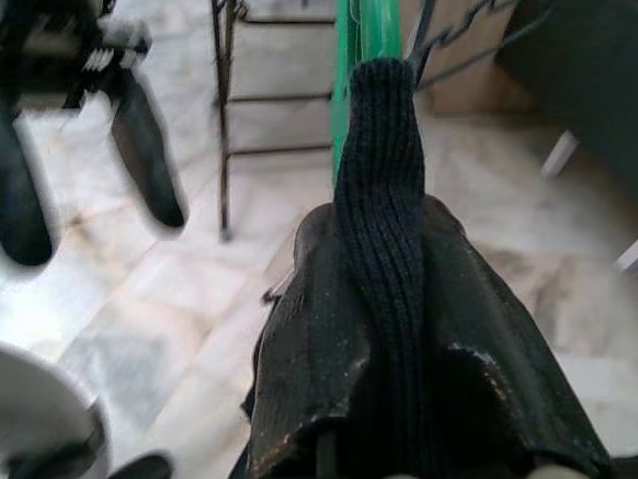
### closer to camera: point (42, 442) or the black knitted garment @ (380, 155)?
The black knitted garment @ (380, 155).

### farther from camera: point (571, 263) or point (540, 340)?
Point (571, 263).

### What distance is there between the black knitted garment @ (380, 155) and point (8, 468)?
53.7cm.

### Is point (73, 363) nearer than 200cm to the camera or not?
Yes.

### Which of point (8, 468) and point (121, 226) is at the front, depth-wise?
Point (8, 468).

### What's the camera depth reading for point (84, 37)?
19.6cm.

